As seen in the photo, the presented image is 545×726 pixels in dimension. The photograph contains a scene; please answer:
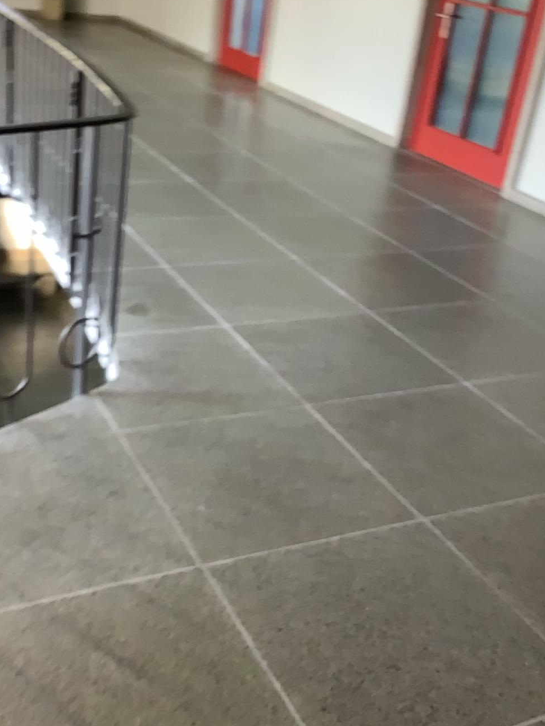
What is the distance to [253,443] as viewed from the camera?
287 centimetres

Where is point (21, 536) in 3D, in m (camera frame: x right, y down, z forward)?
(-0.64, 0.44, 2.31)

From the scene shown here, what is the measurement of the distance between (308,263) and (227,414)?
1.62 metres

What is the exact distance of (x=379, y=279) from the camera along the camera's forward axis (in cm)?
438

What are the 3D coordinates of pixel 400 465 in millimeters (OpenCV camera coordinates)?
(401, 319, 2875)

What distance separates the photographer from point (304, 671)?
2.02 m

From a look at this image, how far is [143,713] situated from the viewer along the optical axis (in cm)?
185

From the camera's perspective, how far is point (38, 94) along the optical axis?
4234 mm

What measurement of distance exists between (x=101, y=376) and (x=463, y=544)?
1345 mm

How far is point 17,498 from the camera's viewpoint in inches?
96.2

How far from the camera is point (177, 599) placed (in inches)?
85.7

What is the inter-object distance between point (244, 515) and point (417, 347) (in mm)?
1454

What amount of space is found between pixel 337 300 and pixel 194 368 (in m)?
1.01

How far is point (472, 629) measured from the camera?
2.23 meters

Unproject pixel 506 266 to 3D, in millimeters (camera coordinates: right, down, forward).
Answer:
(1214, -500, 4768)

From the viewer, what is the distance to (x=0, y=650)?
195 cm
